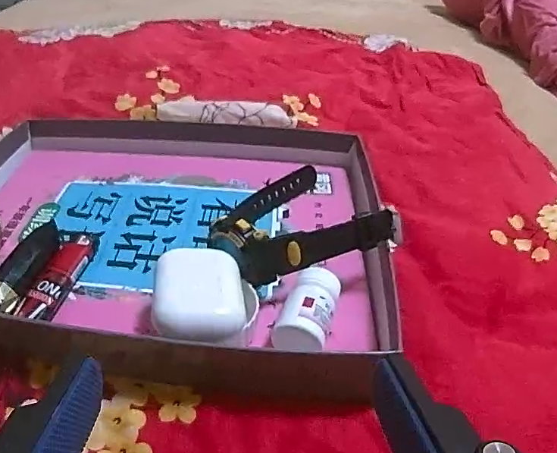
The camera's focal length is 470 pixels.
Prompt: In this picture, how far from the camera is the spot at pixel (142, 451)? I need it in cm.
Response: 19.4

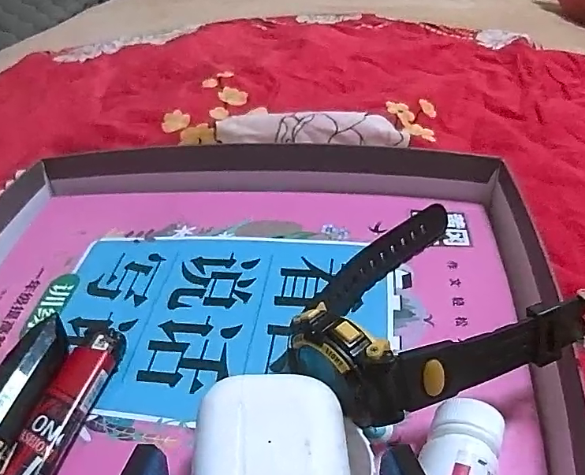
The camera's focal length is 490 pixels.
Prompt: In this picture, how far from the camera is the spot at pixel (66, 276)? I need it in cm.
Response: 24.6

